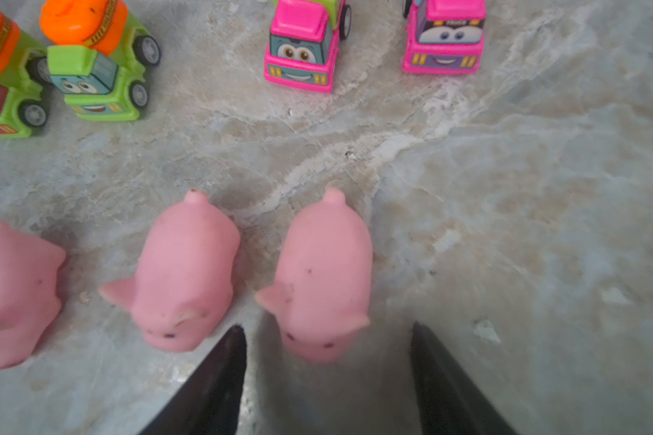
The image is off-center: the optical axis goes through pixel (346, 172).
Input: How would the fingertips need to move, in cm along the camera axes x right, y down, z forward, to reach the green roof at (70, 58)? Give x, y, z.
Output: [-9.9, -9.4, 1.9]
Input: In cm, how far is the pink pig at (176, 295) from the fingertips along x, y and z, given camera axes x right, y down, z forward? Positive values mean it lies in that axis's positive direction from the fingertips.
Output: [-4.5, -1.7, -0.6]
